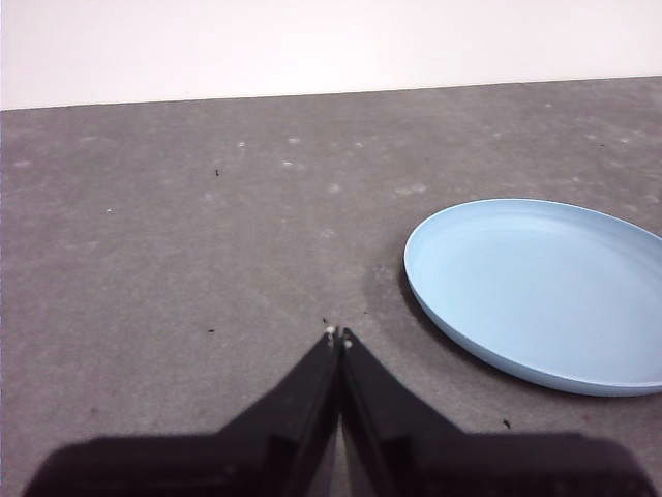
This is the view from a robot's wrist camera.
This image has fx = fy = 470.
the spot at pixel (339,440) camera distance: 23.6 cm
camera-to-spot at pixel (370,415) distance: 8.4 cm
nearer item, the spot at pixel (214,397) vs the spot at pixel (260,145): The spot at pixel (214,397)
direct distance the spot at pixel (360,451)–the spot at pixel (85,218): 40.8 cm
